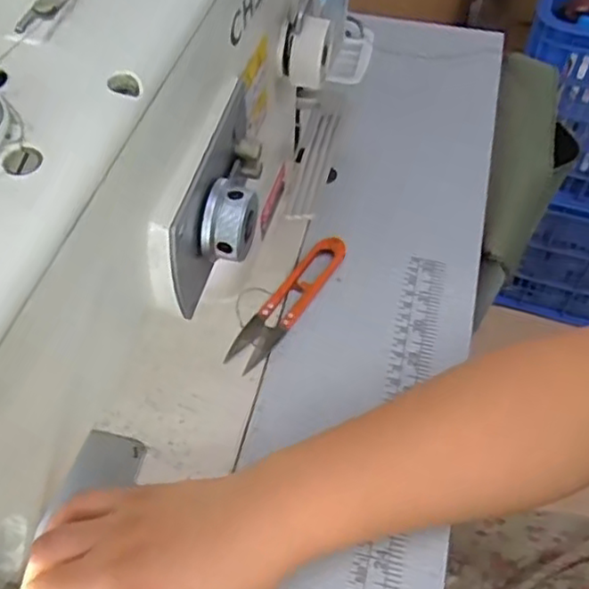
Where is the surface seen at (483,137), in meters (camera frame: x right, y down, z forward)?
(0.162, -0.135, 0.585)

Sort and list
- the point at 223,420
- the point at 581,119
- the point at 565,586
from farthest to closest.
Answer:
1. the point at 581,119
2. the point at 565,586
3. the point at 223,420

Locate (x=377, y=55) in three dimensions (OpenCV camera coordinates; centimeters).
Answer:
(7.4, -21.4, 61.0)

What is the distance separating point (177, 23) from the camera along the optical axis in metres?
0.27

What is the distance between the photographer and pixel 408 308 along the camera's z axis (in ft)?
1.49

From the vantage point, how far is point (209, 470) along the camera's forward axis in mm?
385

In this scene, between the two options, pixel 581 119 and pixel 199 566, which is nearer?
pixel 199 566

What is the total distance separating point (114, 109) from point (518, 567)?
45.9 cm

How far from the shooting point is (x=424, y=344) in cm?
44.0

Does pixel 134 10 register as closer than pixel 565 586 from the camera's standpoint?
Yes

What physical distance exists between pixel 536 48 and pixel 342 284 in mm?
730

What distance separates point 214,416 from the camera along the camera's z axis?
40.5 cm

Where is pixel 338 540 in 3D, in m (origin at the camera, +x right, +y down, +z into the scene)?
(0.021, 0.120, 0.325)

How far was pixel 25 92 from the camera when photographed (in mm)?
226

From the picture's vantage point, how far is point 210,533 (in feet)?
1.03

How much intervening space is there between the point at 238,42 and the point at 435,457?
0.22 m

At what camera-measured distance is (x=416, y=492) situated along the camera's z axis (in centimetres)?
33.1

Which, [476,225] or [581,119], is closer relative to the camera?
[476,225]

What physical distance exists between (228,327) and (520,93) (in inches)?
14.49

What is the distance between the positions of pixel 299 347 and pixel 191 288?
5.19 inches

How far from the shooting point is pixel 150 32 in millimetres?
264

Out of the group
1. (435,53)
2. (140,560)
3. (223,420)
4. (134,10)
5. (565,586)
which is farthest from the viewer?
(435,53)

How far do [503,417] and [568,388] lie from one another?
35 millimetres
